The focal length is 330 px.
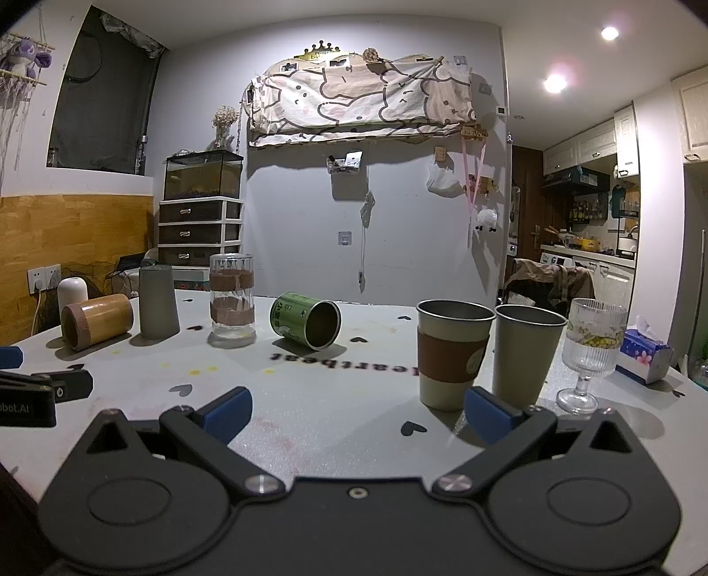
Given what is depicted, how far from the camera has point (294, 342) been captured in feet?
1.642

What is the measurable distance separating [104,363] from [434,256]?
118.7 centimetres

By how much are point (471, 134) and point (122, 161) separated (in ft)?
5.284

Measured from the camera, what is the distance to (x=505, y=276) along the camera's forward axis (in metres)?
1.315

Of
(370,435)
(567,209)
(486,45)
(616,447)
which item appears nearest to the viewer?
(616,447)

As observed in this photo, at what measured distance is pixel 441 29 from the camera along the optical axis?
1.054m

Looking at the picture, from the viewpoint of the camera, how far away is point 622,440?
62 millimetres

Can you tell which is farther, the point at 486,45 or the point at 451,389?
the point at 486,45

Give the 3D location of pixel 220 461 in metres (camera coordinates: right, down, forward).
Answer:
(-0.031, 0.033, 0.062)

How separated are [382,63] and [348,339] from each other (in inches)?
48.64

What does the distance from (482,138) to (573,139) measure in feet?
6.417

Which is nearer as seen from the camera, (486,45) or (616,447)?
(616,447)

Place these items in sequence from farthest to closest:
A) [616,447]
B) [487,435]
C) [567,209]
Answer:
1. [567,209]
2. [487,435]
3. [616,447]

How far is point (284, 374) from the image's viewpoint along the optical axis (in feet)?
1.295

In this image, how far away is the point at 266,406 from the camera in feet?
1.041

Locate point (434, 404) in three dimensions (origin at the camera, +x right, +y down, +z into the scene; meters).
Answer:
(0.076, 0.101, 0.328)

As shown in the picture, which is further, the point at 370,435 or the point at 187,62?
the point at 187,62

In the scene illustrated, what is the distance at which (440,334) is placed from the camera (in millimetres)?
301

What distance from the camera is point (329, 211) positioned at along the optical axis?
1315mm

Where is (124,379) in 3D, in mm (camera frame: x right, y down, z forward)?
(-293, 89, 324)

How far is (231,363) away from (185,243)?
999 millimetres

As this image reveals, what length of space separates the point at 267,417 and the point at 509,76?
2194 mm

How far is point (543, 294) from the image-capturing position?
122.9 cm
